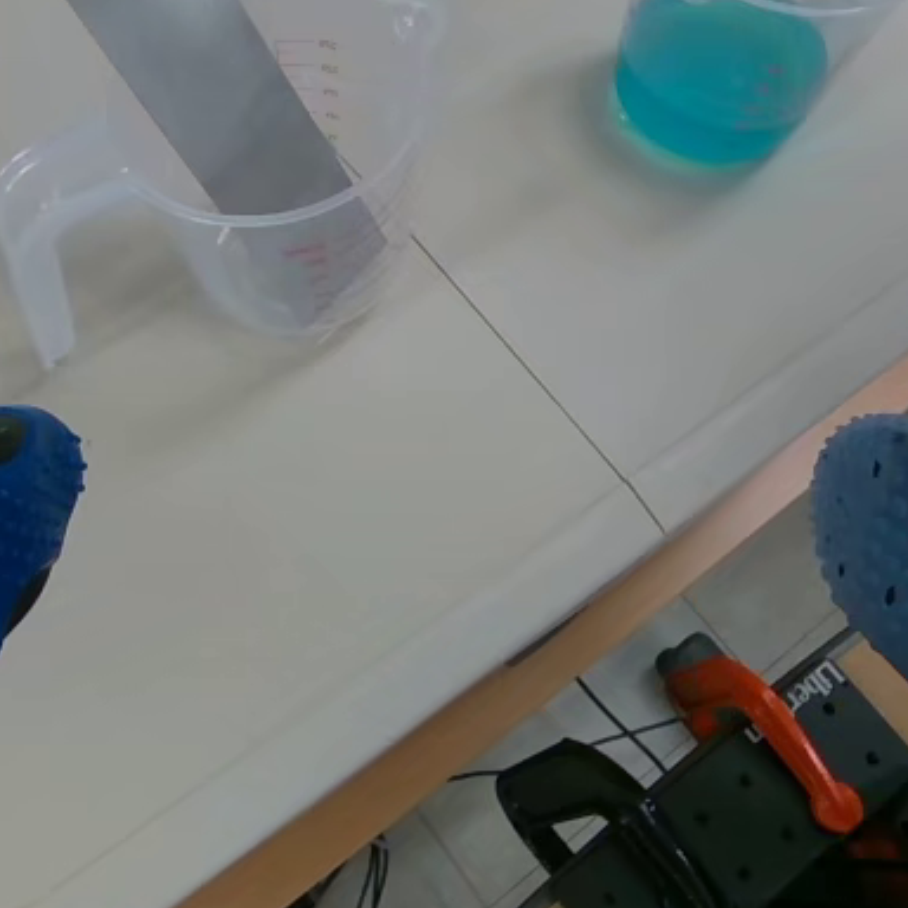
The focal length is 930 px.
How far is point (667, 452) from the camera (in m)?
0.309
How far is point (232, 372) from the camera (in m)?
0.321
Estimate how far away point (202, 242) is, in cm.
26.2
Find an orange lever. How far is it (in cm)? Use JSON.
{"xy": [717, 682], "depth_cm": 48.9}
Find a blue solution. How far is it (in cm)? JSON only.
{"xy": [717, 74], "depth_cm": 31.5}
